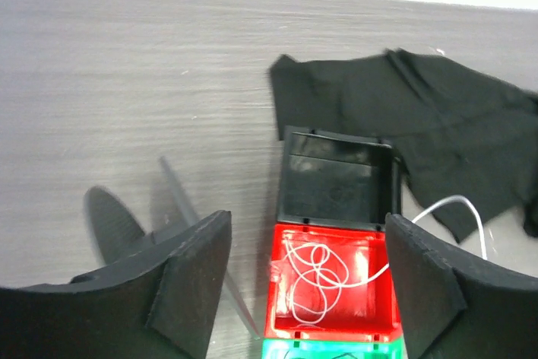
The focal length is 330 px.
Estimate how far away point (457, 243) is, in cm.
49.9
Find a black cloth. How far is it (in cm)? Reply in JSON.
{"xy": [482, 135], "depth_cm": 50.7}
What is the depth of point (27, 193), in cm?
39.3
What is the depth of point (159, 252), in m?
0.093
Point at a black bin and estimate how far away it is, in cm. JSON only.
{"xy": [340, 168], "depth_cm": 48.9}
